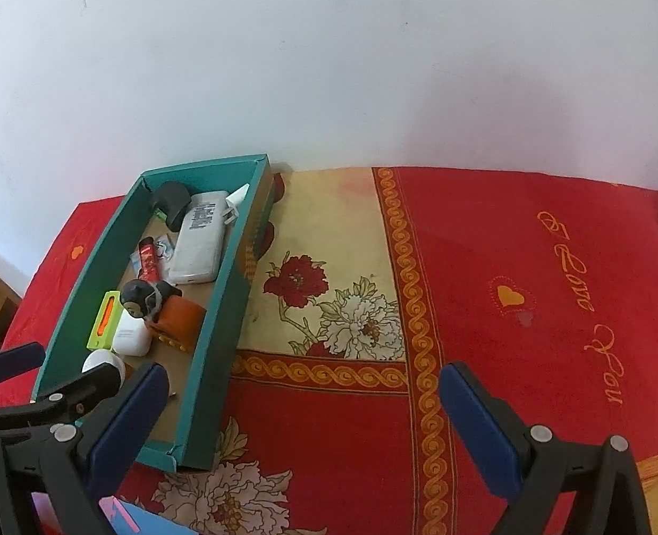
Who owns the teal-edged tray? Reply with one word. Unknown
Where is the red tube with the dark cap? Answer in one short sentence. It is in the teal-edged tray, next to the larger white container.
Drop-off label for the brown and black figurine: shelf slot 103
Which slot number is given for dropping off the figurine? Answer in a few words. Shelf slot 103
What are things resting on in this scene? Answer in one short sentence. They are on a red and cream cloth with a floral pattern, next to a pale wall.
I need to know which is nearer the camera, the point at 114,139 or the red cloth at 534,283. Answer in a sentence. Looking at the point at 114,139 and the red cloth at 534,283, what sits nearer the lens is the red cloth at 534,283.
